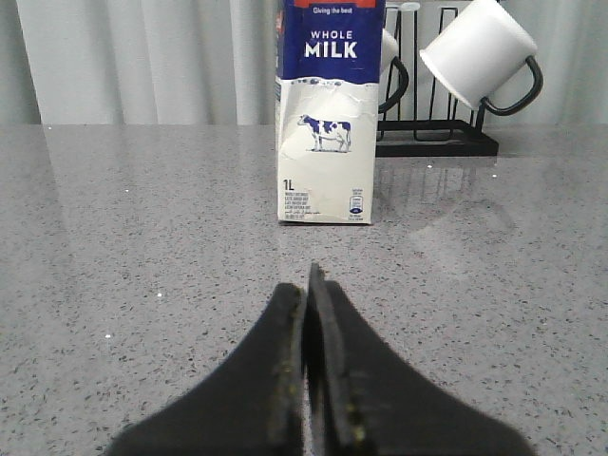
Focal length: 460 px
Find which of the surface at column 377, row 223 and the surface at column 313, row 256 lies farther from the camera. surface at column 377, row 223
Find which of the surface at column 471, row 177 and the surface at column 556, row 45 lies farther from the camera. surface at column 556, row 45
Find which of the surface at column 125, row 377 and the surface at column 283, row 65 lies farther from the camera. surface at column 283, row 65
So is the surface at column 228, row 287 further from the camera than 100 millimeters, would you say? yes
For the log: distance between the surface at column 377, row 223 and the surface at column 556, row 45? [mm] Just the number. 515
